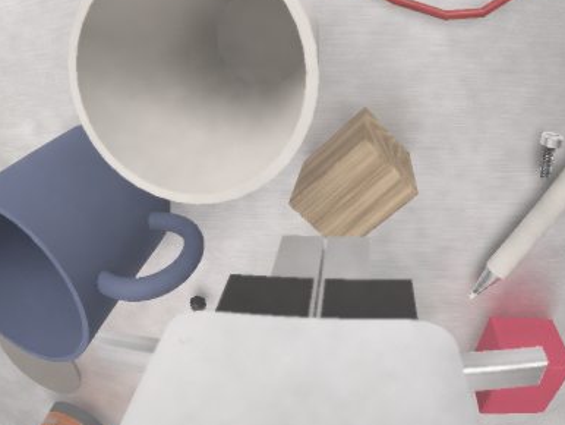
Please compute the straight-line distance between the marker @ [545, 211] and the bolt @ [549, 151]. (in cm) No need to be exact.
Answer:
about 3 centimeters
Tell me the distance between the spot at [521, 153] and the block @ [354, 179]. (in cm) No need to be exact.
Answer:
about 10 centimeters
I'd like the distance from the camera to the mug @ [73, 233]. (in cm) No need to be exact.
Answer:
about 17 centimeters
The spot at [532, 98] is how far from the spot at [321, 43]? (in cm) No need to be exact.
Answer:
about 11 centimeters
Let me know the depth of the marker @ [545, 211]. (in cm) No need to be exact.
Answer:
about 20 centimeters
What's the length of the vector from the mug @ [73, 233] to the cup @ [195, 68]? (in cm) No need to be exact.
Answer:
about 9 centimeters
